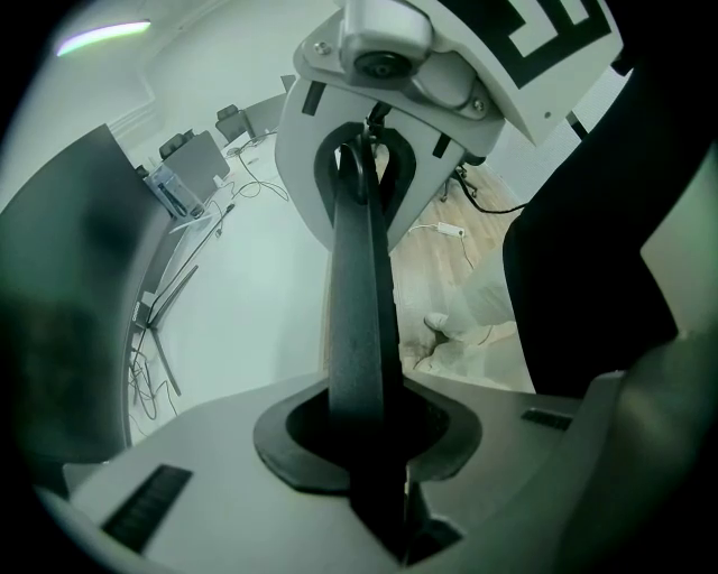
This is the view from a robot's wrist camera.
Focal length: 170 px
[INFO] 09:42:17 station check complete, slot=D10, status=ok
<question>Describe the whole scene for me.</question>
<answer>This is a fisheye view of an office-like room, with a long white table, dark screens and loose cables on the left. Pale gripper parts and a dark bar fill the middle and bottom of the view. On the right, part of a person in dark clothing is visible above a wooden-looking floor.</answer>
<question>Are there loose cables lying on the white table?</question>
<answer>Yes, there are loose cables on the white table.</answer>
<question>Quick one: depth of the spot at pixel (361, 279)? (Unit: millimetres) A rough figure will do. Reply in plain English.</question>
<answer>Maybe 86 millimeters.</answer>
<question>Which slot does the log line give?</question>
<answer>The log line gives slot D10.</answer>
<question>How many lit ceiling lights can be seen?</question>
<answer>There is one lit ceiling light.</answer>
